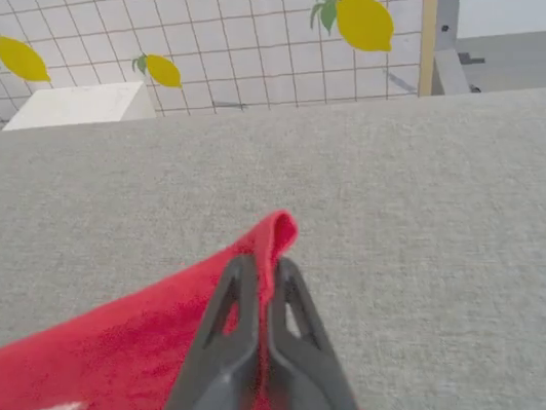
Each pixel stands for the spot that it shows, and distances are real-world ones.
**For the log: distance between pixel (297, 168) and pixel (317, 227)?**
5.1 cm

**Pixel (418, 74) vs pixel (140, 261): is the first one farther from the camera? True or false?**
True

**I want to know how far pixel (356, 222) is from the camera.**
23.1 cm

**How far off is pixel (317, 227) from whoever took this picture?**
23.2 cm

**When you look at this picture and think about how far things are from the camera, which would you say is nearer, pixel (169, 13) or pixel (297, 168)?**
Pixel (297, 168)

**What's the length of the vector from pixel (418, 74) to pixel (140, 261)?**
68.6 cm

